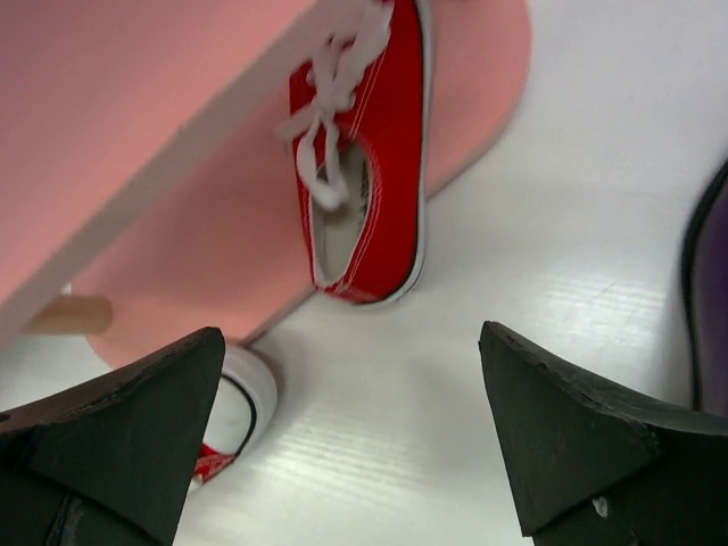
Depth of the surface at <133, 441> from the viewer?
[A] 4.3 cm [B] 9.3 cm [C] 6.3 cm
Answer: B
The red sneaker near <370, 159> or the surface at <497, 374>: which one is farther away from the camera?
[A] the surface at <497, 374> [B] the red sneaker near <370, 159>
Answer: B
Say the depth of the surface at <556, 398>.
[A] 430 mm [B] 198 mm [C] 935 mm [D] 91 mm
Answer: D
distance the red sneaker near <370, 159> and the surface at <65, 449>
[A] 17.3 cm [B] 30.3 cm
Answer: A
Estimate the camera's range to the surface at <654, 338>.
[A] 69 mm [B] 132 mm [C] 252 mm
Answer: C
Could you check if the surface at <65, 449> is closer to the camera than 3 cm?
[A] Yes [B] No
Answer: B
